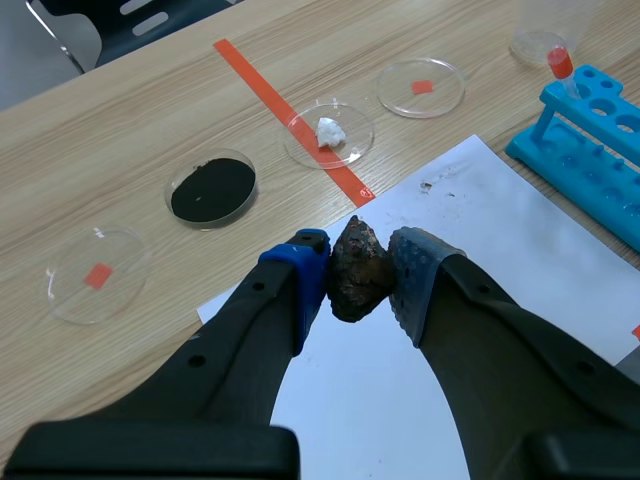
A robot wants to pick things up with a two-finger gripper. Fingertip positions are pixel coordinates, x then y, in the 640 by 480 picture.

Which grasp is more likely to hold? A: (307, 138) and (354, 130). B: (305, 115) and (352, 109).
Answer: A

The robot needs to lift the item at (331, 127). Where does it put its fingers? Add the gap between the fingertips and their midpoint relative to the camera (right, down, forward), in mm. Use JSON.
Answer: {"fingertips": [[306, 139], [355, 132]], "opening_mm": 49, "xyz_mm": [8, -111, 391]}

